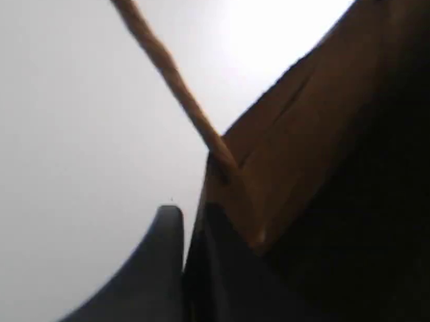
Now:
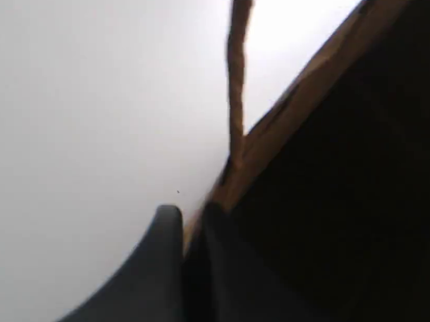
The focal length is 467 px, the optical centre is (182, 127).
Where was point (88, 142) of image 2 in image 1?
[88, 162]
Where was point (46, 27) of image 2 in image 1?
[51, 61]
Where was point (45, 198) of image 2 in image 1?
[50, 213]
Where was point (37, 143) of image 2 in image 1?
[42, 164]
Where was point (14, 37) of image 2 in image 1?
[23, 71]
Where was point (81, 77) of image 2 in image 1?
[82, 104]
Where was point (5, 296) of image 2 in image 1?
[14, 302]
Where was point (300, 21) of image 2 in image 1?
[284, 46]
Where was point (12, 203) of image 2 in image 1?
[20, 218]
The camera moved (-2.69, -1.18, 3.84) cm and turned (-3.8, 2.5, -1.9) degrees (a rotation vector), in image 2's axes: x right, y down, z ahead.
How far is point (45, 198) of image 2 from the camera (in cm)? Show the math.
In image 1: (50, 213)
Lens distortion: small
Corrected for the turn = (50, 213) rotated by (3.8, -2.5, 1.9) degrees = (27, 177)
Disparity in y = 177 − 198 = -21 px
Pixels from centre = 177 − 127 = 50 px
Depth = (focal length × move down − pixels from centre × move ahead) / disparity = (467 × (-1.18) − 50 × 3.84) / (-21) = (-551.06 − 192) / (-21) = -743.06 / (-21) = 35.4 cm
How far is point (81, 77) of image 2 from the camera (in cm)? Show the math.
In image 1: (82, 104)
Lens distortion: small
Corrected for the turn = (82, 104) rotated by (3.8, -2.5, 1.9) degrees = (61, 69)
Disparity in x = 61 − 81 = -20 px
Pixels from centre = 61 − 182 = -121 px
Depth = (focal length × move right − pixels from centre × move ahead) / disparity = (467 × (-2.69) − (-121) × 3.84) / (-20) = (-1256.23 − (-464.64)) / (-20) = -791.59 / (-20) = 39.6 cm
